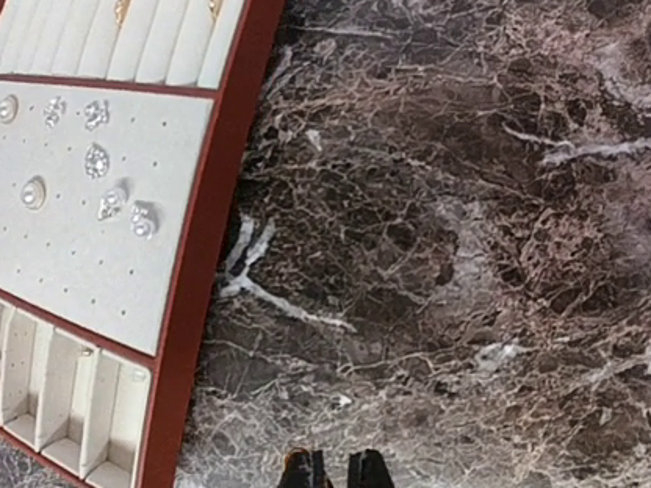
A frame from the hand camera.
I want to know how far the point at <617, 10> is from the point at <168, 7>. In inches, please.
6.8 inches
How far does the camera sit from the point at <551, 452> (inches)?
6.7 inches
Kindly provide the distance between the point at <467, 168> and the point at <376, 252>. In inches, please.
1.7 inches
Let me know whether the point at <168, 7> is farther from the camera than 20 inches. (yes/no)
no
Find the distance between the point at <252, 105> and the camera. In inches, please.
7.3 inches
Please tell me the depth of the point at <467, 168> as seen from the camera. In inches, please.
7.2 inches
